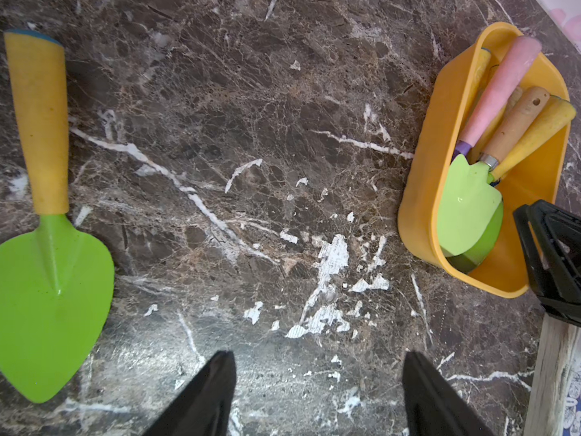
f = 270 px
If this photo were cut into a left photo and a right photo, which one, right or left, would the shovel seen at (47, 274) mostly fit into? left
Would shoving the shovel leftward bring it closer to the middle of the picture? no
